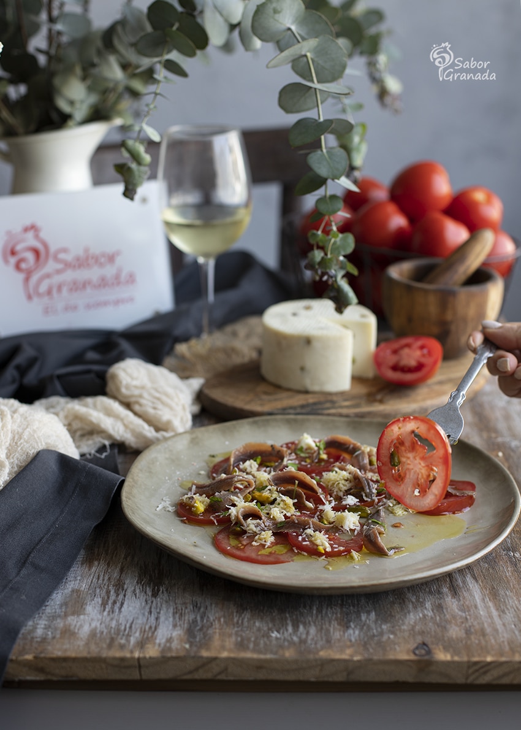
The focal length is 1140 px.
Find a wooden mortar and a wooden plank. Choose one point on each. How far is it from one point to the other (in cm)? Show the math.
Wooden mortar: at (439, 302), depth ≈ 106.1 cm
Wooden plank: at (352, 403), depth ≈ 99.9 cm
Offset across the image ≈ 12.7 cm
Depth offset = 106.1 - 99.9 = 6.2 cm
Total distance = sqrt(offset across the image^2 + depth offset^2) = sqrt(12.7^2 + 6.2^2) = 14.1 cm
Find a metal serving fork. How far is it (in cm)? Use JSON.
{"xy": [458, 395], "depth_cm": 86.4}
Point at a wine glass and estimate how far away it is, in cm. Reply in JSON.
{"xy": [204, 195], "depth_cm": 108.7}
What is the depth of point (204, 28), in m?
0.924
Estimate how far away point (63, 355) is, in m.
1.060
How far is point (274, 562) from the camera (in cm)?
77.1
